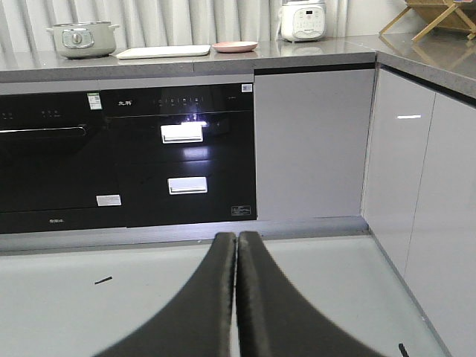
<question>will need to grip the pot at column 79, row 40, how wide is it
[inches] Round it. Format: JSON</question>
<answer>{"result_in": 5}</answer>
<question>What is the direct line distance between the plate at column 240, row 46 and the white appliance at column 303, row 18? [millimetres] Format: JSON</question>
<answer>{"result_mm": 409}</answer>
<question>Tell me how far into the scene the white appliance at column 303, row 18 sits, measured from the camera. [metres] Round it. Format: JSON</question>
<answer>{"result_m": 1.72}</answer>
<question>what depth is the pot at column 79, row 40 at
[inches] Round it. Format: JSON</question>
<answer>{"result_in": 59}</answer>
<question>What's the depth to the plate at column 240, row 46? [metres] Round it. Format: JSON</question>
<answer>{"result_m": 1.51}</answer>
